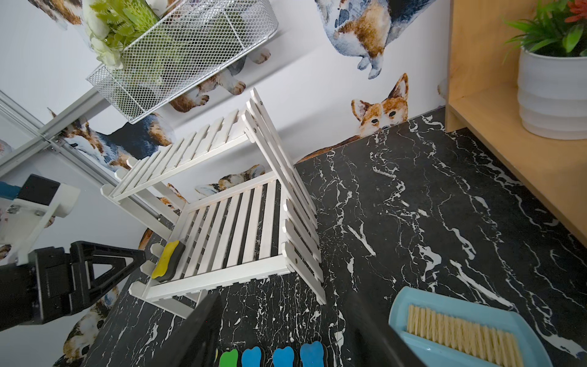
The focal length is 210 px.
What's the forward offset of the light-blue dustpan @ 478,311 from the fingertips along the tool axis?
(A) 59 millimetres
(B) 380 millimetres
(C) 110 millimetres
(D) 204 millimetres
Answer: C
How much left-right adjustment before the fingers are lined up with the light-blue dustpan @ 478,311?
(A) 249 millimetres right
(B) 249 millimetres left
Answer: A
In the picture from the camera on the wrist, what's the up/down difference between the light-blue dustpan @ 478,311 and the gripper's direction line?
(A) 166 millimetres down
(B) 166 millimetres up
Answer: A
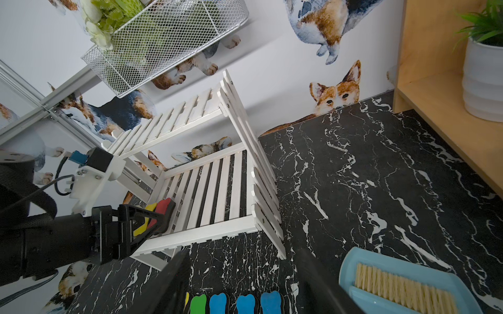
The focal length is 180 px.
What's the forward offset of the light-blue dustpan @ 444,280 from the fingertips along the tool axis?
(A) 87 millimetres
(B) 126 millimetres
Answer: A
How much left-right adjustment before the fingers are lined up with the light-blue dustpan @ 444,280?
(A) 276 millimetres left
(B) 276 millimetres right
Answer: B
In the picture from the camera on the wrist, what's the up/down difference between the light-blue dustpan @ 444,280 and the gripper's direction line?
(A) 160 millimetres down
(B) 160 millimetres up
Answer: A
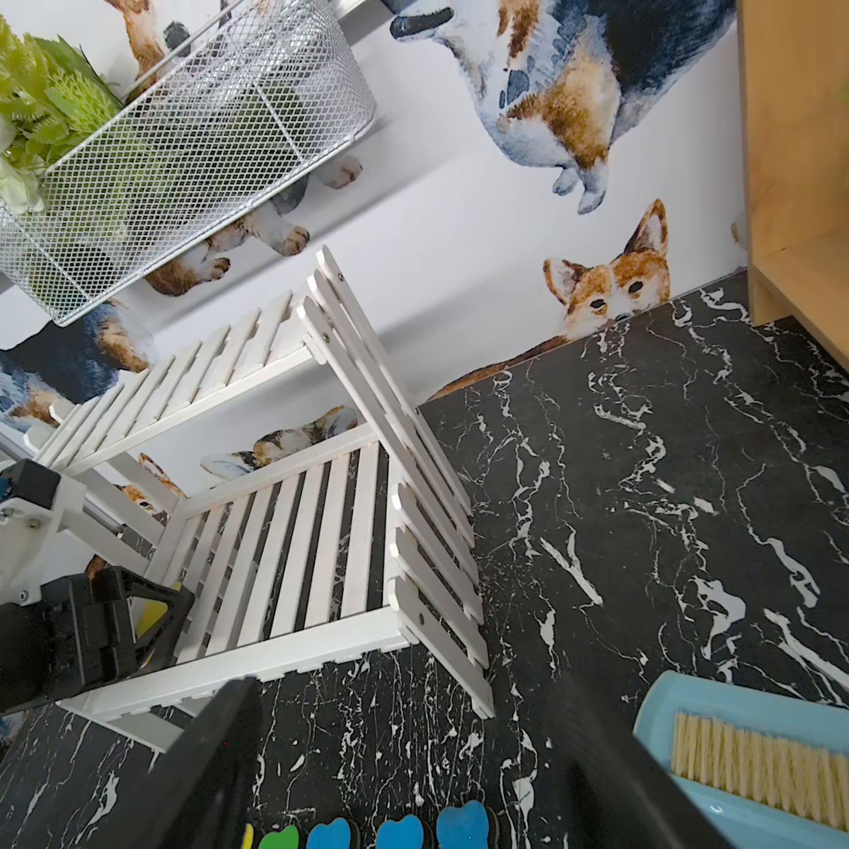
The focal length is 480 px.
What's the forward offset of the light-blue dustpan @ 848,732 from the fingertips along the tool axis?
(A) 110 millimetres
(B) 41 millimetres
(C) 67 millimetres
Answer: A
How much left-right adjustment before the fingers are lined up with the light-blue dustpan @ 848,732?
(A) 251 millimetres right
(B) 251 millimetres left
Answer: A
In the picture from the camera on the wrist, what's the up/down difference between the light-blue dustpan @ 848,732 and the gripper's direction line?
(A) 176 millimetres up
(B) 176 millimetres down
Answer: B
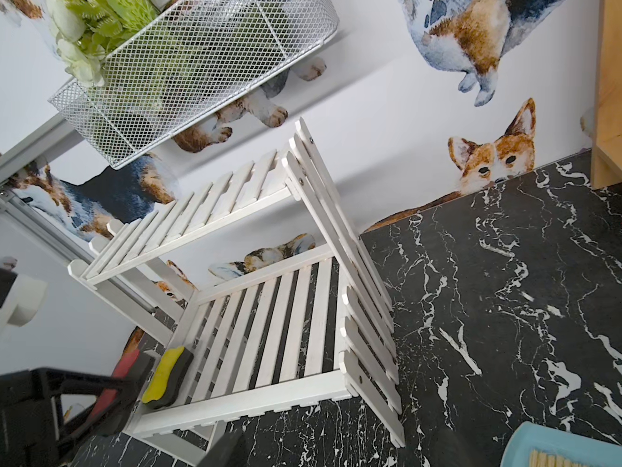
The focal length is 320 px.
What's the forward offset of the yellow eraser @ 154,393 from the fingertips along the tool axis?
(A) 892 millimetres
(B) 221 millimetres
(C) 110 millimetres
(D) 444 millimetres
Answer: B
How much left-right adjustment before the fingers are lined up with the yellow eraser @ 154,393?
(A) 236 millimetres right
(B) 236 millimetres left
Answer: B
